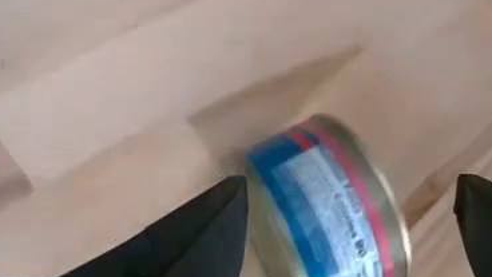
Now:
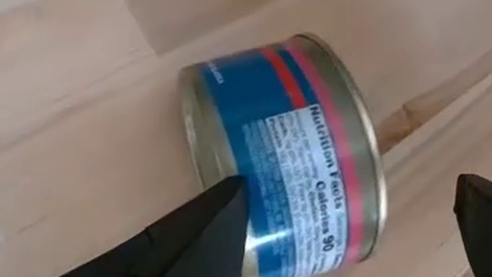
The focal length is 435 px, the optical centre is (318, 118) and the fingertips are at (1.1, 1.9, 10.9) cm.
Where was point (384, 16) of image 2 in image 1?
[402, 103]
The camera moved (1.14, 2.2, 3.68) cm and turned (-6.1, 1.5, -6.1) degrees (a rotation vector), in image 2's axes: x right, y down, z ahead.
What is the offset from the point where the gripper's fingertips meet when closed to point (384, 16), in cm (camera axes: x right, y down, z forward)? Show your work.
Match in image 1: (402, 103)
Lens distortion: small
Without the rotation = (402, 103) rotated by (6.1, -1.5, 6.1) degrees = (394, 65)
Shift in y = 65 - 16 = 49 px
Pixels from centre = 65 - 118 = -53 px
Depth = (focal length · move down - pixels from centre · move ahead) / shift = (435 · 2.2 - (-53) · 3.68) / 49 = (957 - (-195.04)) / 49 = 1152.04 / 49 = 23.5 cm
Right of the camera = (x - centre x) · depth / focal length = (384 - 318) · 23.5 / 435 = 3.6 cm
Down from the camera = (y - centre y) · depth / focal length = (16 - 118) · 23.5 / 435 = -5.5 cm
Offset = (right, down, depth) - fingertips = (3.6, -5.5, 23.5) - (1.1, 1.9, 10.9) = (2.5, -7.4, 12.6) cm
Is that point where the fingertips would close? no
